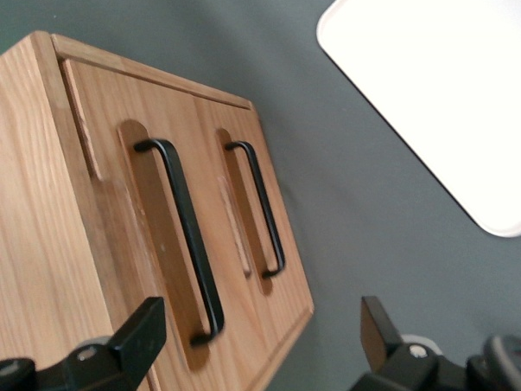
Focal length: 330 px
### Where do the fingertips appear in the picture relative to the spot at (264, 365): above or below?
Above.

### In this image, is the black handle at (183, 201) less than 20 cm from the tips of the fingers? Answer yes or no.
Yes.

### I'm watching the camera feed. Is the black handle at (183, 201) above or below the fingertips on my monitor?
Above.

